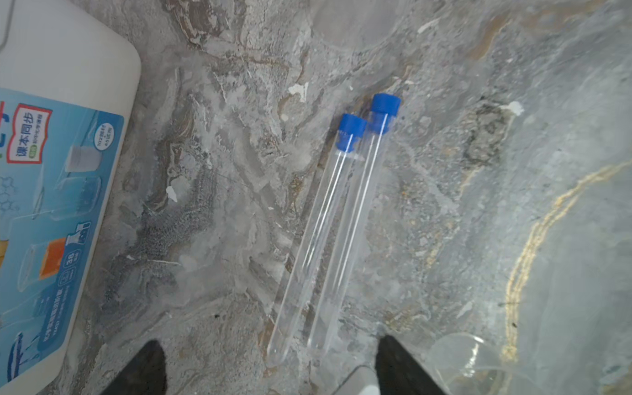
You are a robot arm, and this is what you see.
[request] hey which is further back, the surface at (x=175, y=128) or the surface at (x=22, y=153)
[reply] surface at (x=175, y=128)
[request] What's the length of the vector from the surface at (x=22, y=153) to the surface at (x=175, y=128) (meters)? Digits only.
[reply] 0.094
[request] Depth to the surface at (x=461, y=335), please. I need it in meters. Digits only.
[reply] 0.202
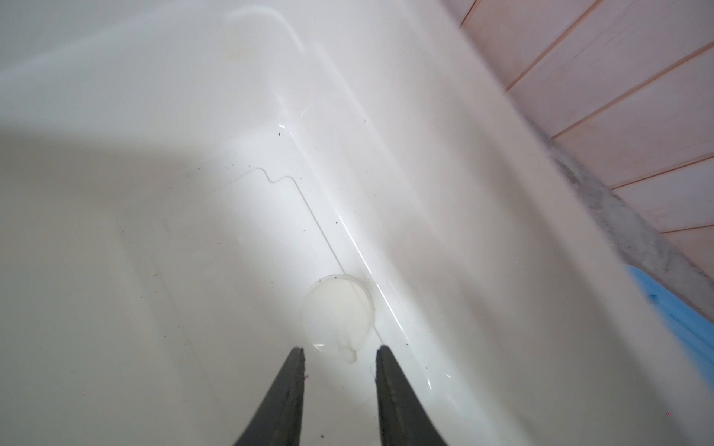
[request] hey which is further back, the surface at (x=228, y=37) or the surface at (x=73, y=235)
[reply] surface at (x=73, y=235)
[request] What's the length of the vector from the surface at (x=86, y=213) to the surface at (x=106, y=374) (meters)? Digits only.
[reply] 0.129
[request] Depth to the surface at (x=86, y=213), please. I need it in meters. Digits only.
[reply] 0.220
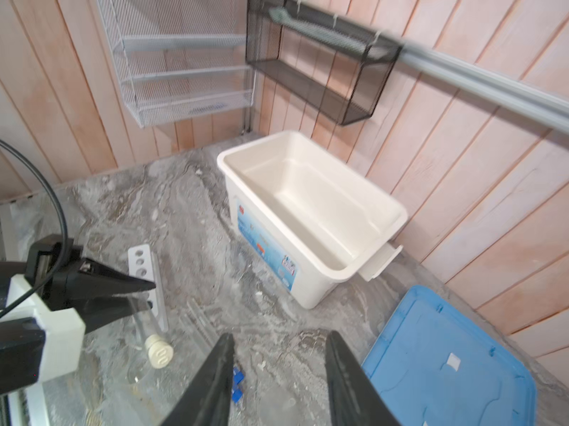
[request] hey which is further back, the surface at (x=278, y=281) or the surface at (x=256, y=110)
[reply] surface at (x=256, y=110)
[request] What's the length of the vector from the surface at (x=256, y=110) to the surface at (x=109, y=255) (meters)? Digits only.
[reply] 0.638
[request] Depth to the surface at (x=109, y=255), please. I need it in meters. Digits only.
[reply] 0.477
